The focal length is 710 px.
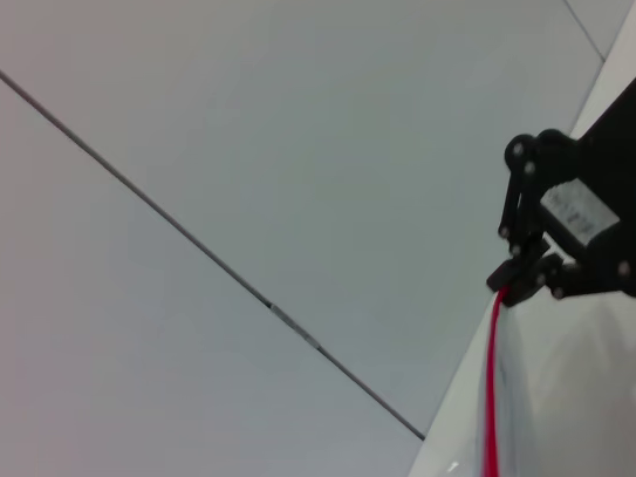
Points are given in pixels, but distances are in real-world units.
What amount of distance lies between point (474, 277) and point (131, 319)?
10.66 inches

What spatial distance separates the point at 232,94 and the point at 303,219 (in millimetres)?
89

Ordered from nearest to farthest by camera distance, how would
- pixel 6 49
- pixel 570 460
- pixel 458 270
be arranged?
pixel 6 49 < pixel 570 460 < pixel 458 270

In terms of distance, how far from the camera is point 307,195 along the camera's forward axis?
1.490 ft

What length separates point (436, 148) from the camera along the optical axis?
52.4 cm

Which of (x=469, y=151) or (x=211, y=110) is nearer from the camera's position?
(x=211, y=110)

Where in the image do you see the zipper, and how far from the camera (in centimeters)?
[491,404], 47.6 centimeters

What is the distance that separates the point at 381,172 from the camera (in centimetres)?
49.1

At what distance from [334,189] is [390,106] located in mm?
79

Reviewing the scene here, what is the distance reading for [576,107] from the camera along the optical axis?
63.3 cm

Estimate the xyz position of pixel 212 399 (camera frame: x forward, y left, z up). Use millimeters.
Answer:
(409, 60, -92)

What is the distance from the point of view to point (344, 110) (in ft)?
1.558

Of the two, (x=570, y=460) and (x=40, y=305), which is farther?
(x=570, y=460)

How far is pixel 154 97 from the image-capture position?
0.397 m

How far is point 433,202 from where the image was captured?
520mm

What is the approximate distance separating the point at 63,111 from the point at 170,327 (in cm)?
12.8

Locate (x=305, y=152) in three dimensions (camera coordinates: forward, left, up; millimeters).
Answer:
(455, 8, 55)

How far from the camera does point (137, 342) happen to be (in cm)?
38.5
